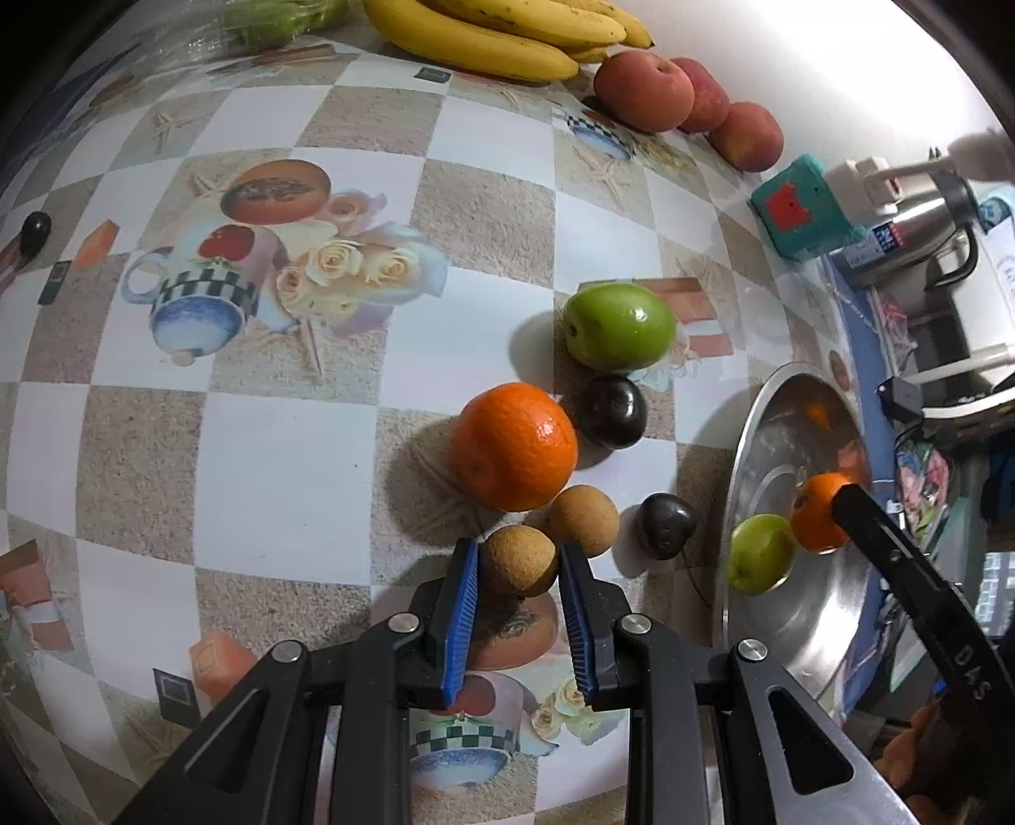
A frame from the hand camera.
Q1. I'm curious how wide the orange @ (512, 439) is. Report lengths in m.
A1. Roughly 0.04 metres

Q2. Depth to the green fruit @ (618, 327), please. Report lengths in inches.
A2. Roughly 5 inches

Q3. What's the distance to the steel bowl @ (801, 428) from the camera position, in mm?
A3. Roughly 220 millimetres

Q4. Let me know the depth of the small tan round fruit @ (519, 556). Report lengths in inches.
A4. Roughly 4 inches

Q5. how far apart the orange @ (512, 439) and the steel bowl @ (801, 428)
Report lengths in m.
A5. Roughly 0.23 metres

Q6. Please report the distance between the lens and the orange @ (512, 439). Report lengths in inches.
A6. Roughly 4 inches

